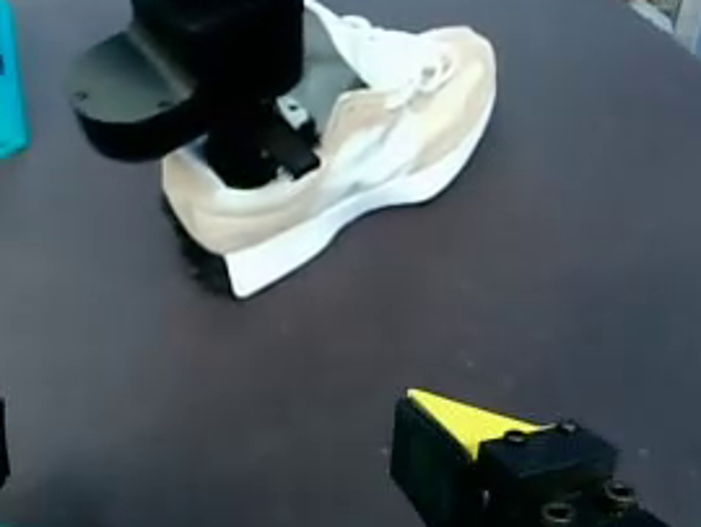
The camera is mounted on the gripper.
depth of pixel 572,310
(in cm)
36.0 cm.
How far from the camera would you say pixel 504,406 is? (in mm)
333 mm.
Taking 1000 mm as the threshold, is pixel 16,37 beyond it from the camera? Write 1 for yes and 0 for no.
0
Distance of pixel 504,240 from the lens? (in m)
0.391 m.
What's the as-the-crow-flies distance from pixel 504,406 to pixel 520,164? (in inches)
7.5 in.
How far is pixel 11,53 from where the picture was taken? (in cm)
54.9 cm.
